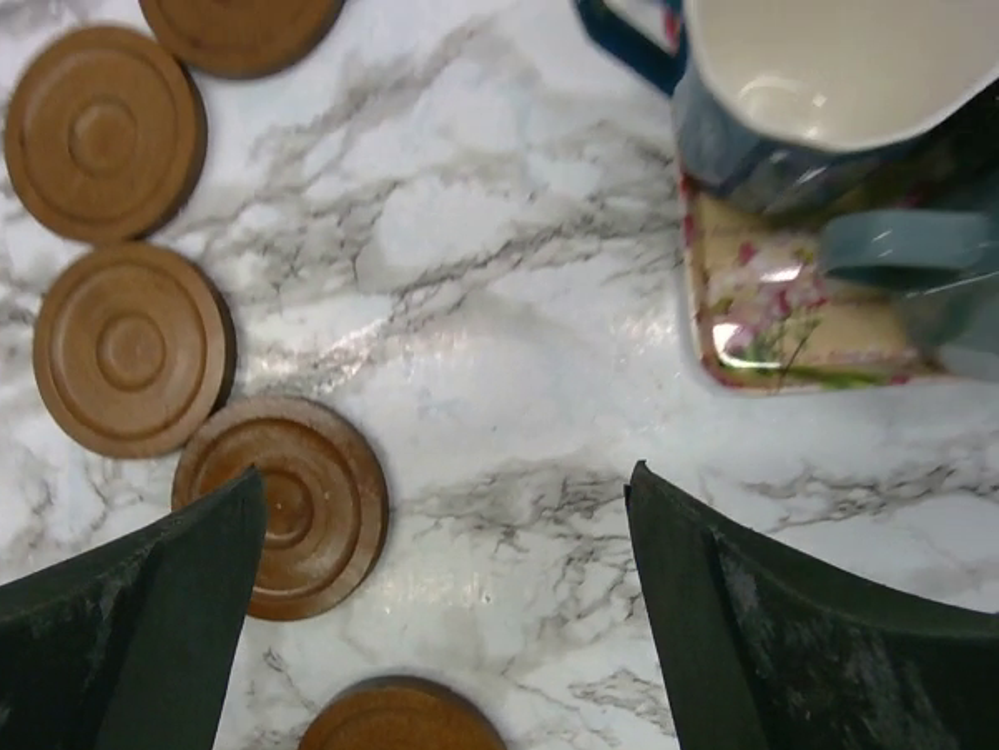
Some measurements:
left or right from the fingertips to the floral tray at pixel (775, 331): Right.
the floral tray ahead of fingertips along the tool axis: 12.0 centimeters.
